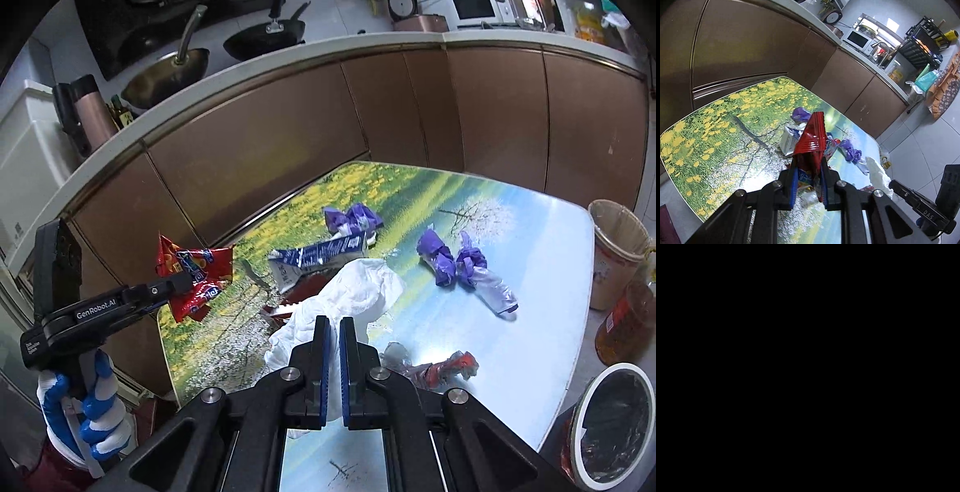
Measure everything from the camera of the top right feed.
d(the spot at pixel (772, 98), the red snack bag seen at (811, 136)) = 33.6 centimetres
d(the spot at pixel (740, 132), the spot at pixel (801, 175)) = 20.7 centimetres
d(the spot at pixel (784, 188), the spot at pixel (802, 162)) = 3.2 centimetres
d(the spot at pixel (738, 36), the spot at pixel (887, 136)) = 128.3 centimetres
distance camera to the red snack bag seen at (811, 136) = 10.2 centimetres
